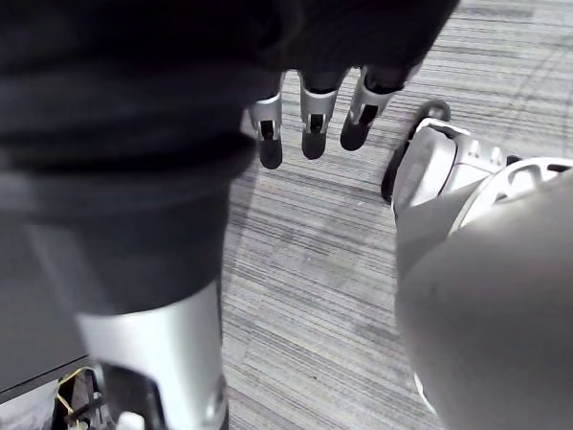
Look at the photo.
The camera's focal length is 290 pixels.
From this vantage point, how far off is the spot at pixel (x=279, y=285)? 68.1 cm
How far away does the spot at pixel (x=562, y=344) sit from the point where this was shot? 8.2 cm
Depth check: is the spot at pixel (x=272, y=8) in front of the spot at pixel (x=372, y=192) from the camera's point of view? yes
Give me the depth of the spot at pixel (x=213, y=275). 6.4 cm
